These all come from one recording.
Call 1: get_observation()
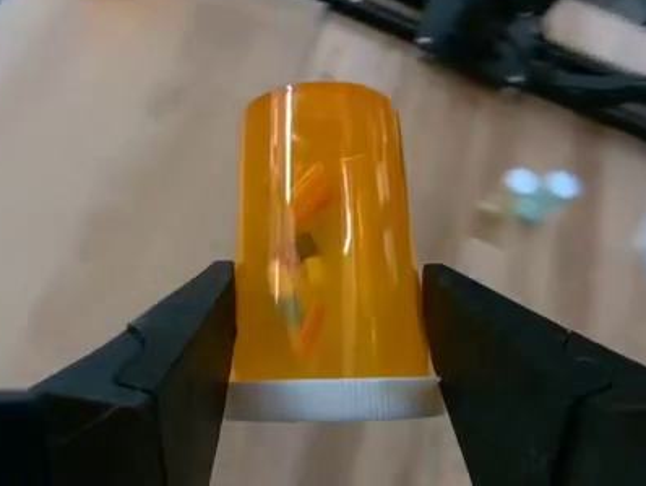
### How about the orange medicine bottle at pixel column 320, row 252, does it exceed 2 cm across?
yep

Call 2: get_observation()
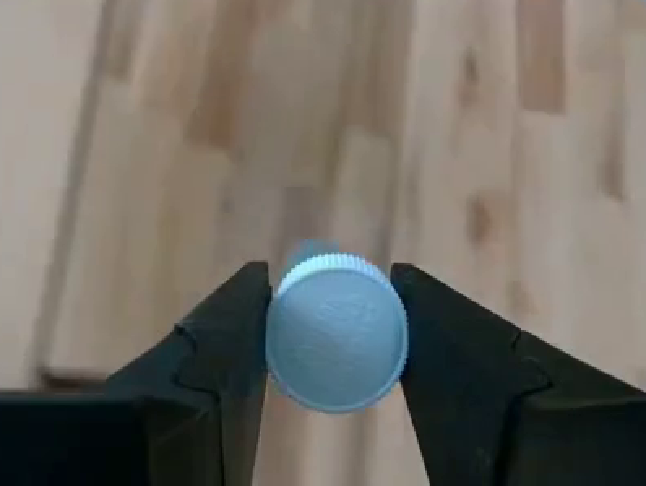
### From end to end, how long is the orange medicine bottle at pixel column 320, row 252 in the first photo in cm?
7 cm

